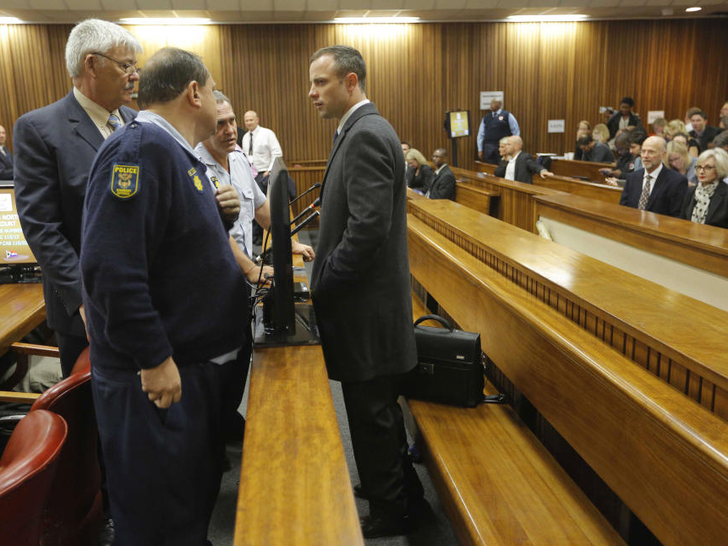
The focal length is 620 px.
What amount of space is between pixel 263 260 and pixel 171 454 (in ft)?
2.70

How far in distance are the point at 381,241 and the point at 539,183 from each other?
21.3 feet

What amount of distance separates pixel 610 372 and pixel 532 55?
10932mm

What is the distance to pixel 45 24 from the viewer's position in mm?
10084

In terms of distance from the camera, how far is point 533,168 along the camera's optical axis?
767 centimetres

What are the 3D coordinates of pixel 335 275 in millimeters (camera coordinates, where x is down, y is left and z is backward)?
(9, 90, -1948)

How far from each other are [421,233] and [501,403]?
1.51 metres

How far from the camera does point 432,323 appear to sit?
3576mm

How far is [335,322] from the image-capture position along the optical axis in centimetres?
203

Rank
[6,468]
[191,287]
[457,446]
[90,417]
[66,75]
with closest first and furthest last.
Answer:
[6,468]
[191,287]
[90,417]
[457,446]
[66,75]

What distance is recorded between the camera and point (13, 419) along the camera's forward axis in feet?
8.24

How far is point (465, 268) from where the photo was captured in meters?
2.81

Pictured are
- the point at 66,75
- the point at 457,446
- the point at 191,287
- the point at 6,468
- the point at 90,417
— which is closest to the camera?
the point at 6,468

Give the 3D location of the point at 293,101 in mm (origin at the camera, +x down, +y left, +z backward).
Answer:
(-3010, 1227, -10926)

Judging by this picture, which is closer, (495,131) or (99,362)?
(99,362)

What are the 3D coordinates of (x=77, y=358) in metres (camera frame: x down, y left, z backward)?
(0.30, 1.01, -2.21)

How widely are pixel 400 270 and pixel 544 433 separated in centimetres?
97

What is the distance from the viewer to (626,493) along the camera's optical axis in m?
1.57

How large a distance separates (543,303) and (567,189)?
521cm

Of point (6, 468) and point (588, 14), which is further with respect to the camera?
point (588, 14)

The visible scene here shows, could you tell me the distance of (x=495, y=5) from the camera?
32.4 feet

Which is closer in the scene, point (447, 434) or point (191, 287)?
point (191, 287)

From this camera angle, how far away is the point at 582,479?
7.28ft
